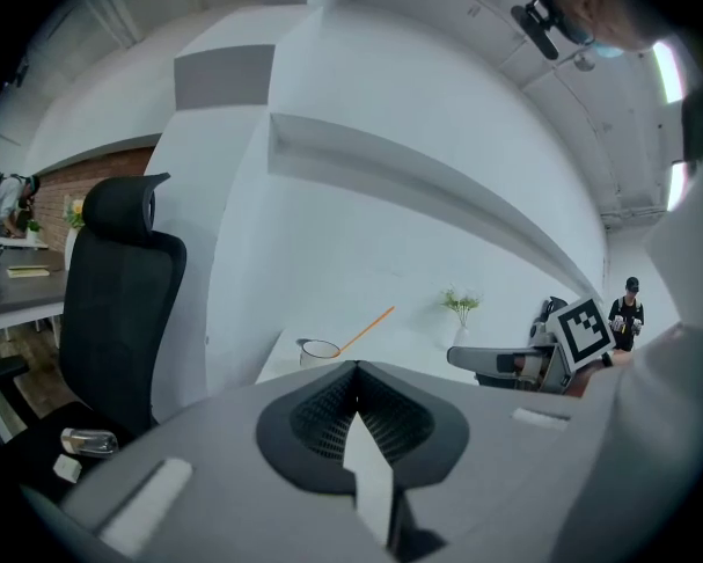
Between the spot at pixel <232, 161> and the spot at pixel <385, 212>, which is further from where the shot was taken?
the spot at pixel <385, 212>
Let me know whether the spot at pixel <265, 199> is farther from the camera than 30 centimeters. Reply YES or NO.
YES
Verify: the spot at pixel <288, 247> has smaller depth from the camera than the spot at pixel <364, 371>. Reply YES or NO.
NO
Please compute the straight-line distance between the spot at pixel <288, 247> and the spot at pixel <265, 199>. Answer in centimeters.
roughly 20.1 centimeters
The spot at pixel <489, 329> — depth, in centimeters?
roughly 79.5 centimeters
